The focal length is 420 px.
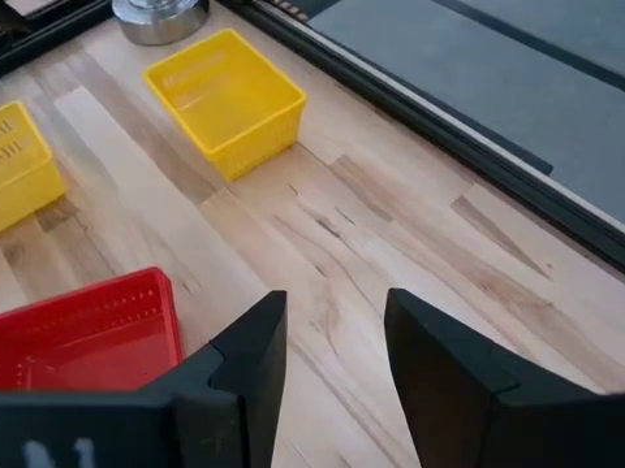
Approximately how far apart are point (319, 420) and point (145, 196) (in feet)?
0.924

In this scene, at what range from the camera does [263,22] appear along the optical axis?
56.4 cm

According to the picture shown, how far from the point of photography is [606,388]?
320 millimetres

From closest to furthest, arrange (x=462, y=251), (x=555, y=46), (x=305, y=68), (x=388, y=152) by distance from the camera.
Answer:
(x=462, y=251)
(x=388, y=152)
(x=305, y=68)
(x=555, y=46)

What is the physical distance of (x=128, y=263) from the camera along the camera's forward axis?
0.400m

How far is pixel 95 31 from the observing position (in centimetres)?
60.3

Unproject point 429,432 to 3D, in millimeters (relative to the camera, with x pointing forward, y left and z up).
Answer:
(79, -22, -37)

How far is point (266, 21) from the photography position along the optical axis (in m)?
0.561

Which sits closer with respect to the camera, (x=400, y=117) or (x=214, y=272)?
(x=214, y=272)

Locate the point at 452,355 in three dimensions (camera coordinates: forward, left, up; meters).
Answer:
(0.069, -0.023, -0.020)

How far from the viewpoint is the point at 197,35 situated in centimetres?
57.6

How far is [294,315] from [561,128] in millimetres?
1560

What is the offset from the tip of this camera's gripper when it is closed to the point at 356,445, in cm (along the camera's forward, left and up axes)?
(20.2, -2.5, -13.7)

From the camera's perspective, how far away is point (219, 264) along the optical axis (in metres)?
0.393

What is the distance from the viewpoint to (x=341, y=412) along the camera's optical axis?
0.323 metres

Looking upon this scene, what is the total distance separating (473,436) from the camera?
62mm

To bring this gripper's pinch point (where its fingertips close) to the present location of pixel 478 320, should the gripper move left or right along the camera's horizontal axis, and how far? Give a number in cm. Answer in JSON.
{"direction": "right", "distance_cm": 12.9}

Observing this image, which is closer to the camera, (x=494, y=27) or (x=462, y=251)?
(x=462, y=251)

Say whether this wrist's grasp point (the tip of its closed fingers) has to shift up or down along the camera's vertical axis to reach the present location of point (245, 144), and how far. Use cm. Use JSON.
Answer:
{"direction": "up", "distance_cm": 10.3}

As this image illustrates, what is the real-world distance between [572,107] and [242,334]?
73.73 inches

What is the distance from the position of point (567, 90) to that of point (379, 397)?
1.747 m

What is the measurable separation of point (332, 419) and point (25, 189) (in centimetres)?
36.6

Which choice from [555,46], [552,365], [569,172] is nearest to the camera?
[552,365]

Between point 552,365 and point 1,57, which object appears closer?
point 552,365

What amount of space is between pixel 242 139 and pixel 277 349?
1.073 ft

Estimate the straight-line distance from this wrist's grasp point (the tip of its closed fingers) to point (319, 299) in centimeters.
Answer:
26.3

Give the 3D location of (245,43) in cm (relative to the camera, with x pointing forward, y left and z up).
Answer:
(44.7, 7.2, 20.2)
